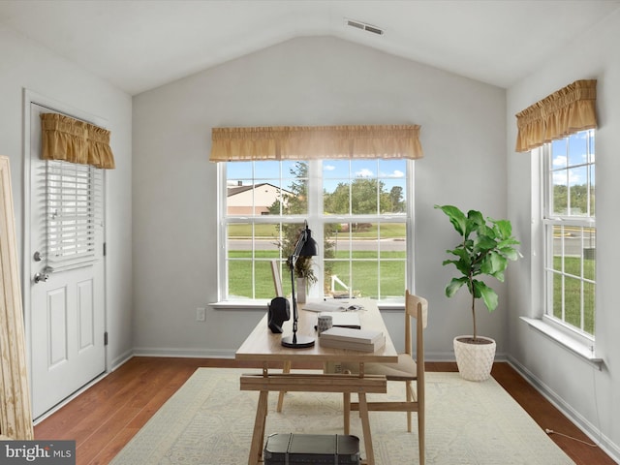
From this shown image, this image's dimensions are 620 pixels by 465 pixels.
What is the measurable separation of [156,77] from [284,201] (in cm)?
169

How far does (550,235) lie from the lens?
4070mm

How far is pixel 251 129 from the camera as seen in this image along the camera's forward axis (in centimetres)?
481

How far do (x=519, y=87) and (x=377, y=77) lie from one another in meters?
1.30

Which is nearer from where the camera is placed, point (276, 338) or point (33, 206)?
point (276, 338)

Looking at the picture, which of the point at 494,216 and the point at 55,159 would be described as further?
the point at 494,216

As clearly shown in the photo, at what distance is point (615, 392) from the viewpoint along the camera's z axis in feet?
9.66

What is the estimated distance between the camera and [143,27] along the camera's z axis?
371 cm

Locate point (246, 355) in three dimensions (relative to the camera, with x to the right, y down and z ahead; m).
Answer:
(-0.31, 0.60, 2.42)

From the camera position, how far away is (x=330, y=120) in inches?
191

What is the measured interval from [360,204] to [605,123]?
7.68ft

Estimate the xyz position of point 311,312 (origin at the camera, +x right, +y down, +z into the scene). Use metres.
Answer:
(0.01, 0.56, 3.46)

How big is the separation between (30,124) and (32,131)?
0.17 feet

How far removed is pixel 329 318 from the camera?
2836mm

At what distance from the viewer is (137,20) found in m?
3.58

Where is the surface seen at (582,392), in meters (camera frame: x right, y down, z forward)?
(1.83, 1.08, 3.34)

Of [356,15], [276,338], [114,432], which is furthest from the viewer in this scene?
[356,15]

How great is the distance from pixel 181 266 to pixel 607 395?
12.2ft

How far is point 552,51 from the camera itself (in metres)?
3.70

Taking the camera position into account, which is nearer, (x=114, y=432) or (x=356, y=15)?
(x=114, y=432)

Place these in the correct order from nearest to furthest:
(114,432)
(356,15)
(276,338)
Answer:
(276,338) < (114,432) < (356,15)

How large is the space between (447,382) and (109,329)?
10.00ft

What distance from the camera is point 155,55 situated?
13.9ft
